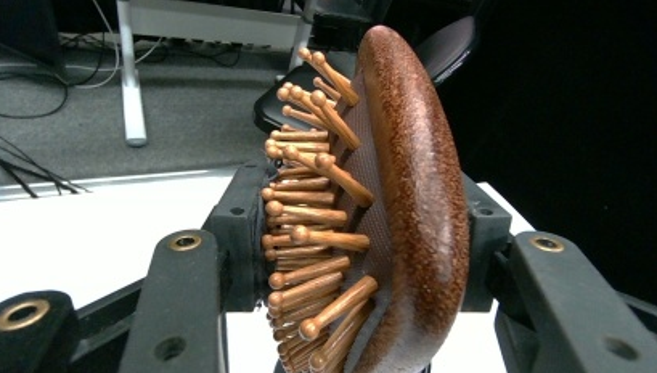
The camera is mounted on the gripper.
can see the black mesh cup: No.
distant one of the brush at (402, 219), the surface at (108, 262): The surface at (108, 262).
